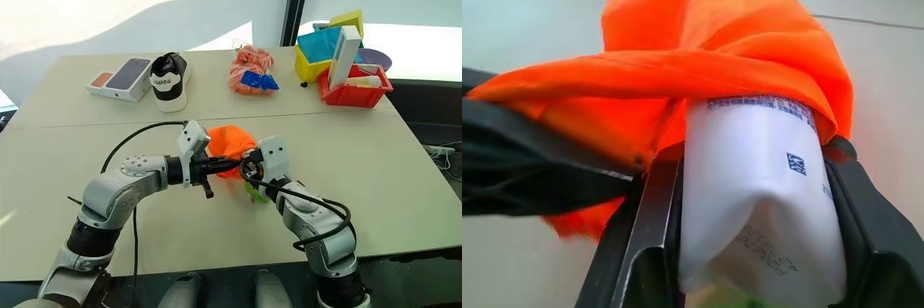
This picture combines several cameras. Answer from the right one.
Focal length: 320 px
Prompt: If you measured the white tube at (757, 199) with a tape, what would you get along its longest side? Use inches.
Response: Along its longest axis, the white tube at (757, 199) measures 1.7 inches.

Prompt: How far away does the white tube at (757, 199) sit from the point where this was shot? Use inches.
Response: The distance between the lens and the white tube at (757, 199) is 2.2 inches.

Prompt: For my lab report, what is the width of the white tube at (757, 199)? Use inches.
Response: A grasp on the white tube at (757, 199) requires a jaw opening of about 1.1 inches.

